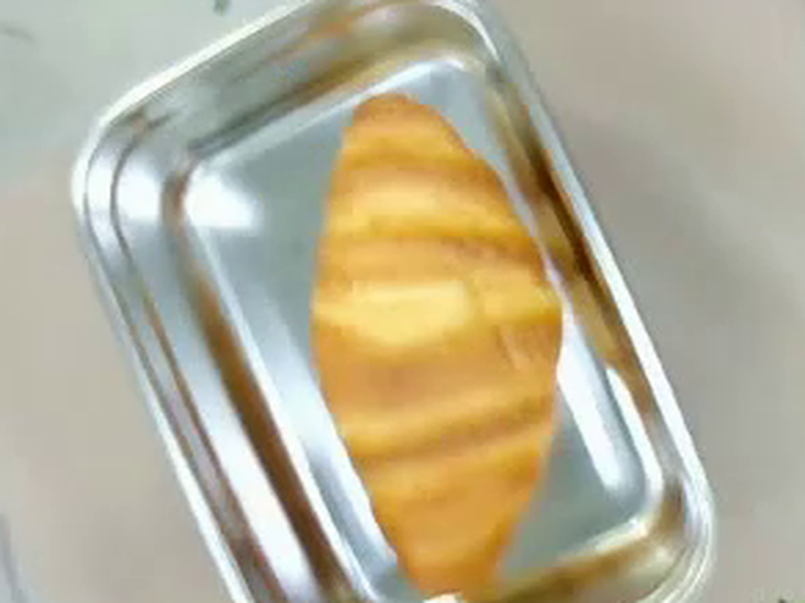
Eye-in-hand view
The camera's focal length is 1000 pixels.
Prompt: Measure the width of the bread from the image.
Response: 6.7 centimetres.

Prompt: What's the camera's distance to the bread?
Response: 25.9 centimetres.

Prompt: What's the distance to the container from the camera position?
Response: 28.4 centimetres.

Prompt: Okay, and how long is the bread?
Response: 12.4 centimetres.

